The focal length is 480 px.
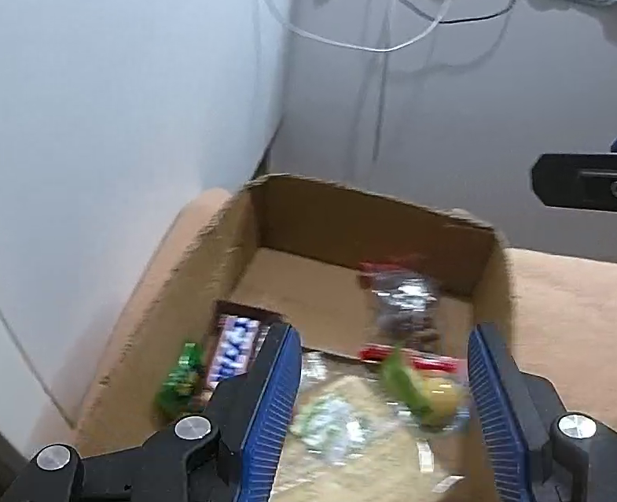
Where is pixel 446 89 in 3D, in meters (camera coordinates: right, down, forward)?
(0.210, -0.250, 0.696)

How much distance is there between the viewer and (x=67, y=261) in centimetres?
23.4

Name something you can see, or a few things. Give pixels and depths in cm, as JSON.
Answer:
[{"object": "white curved wall", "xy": [41, 4], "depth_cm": 16.0}, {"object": "green packet", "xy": [180, 379], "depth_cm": 23.8}, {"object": "open cardboard box", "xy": [316, 216], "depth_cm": 32.0}, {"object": "cracker pack", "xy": [347, 476], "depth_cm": 19.2}]

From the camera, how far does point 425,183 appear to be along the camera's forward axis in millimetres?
811

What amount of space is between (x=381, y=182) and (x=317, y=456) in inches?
26.53

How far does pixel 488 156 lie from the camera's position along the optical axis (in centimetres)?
75.3

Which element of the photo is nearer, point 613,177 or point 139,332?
point 613,177

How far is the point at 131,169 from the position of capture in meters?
0.29

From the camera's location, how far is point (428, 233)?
11.85 inches

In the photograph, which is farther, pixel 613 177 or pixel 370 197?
pixel 370 197

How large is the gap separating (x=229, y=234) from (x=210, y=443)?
219mm

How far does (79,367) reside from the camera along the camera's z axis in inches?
10.13

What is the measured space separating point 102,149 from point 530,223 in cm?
77.5

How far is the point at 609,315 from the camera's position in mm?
315

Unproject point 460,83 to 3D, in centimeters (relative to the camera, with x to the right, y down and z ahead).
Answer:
(22.9, -25.7, 68.6)

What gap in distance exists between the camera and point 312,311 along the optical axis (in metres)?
0.30

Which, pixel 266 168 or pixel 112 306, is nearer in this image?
pixel 112 306

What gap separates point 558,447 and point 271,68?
613 millimetres
